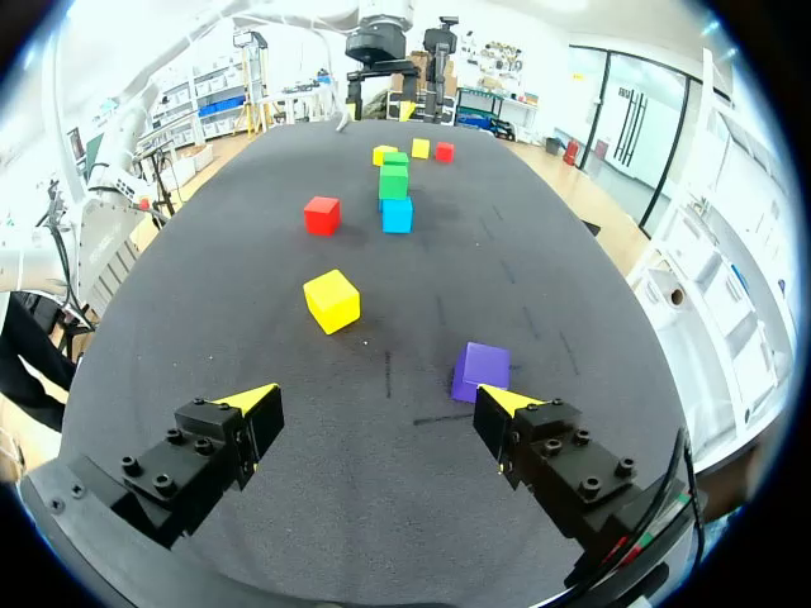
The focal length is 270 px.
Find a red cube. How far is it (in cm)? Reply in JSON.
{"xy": [322, 212], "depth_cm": 25.7}
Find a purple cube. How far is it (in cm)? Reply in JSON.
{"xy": [483, 364], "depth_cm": 15.1}
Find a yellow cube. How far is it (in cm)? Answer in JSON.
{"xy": [333, 298], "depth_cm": 18.1}
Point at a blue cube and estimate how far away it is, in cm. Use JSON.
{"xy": [398, 209], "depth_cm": 26.7}
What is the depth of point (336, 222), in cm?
28.1
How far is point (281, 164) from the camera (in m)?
0.428
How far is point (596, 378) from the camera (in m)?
0.171
